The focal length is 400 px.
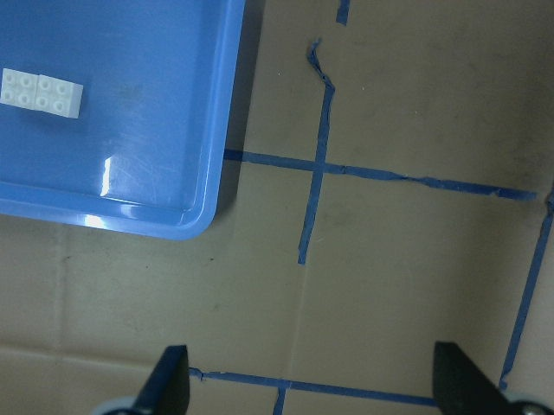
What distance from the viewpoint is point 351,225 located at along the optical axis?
40.6 centimetres

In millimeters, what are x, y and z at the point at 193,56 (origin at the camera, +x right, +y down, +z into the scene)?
(-80, -141, 377)

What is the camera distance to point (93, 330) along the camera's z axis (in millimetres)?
429

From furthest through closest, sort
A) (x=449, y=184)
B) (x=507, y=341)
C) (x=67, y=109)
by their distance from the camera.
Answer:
(x=507, y=341)
(x=449, y=184)
(x=67, y=109)

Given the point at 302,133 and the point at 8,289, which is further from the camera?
the point at 8,289

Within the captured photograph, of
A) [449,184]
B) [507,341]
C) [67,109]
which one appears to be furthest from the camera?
[507,341]

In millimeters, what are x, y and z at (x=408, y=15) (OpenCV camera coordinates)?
(119, -177, 369)

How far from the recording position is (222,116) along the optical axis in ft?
1.17

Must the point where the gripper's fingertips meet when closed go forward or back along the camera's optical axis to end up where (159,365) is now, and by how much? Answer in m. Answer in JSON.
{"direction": "back", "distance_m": 0.031}

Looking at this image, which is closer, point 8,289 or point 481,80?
point 481,80

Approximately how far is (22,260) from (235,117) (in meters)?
0.27

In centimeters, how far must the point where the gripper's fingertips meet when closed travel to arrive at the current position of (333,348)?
29.0

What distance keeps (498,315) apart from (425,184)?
16.3 cm

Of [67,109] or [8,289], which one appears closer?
[67,109]

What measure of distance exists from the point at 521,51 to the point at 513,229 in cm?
17.2

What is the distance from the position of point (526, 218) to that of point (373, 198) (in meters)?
0.16

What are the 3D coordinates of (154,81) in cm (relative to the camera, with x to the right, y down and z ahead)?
(-11.8, -11.9, 38.1)

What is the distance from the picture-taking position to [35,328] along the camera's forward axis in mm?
429

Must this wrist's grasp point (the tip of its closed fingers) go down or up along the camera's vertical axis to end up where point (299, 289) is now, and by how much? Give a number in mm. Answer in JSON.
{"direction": "down", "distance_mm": 27}

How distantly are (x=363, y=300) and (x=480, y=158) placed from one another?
18.4 centimetres

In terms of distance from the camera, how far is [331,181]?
15.68 inches

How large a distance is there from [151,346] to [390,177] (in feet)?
1.00

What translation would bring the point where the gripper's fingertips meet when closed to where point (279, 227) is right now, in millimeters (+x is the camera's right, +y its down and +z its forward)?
(-11, -37, 247)

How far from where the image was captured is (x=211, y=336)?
1.408ft

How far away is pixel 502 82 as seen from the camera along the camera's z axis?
0.38m

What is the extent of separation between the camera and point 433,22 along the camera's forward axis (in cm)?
37.0

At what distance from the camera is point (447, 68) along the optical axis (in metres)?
0.38
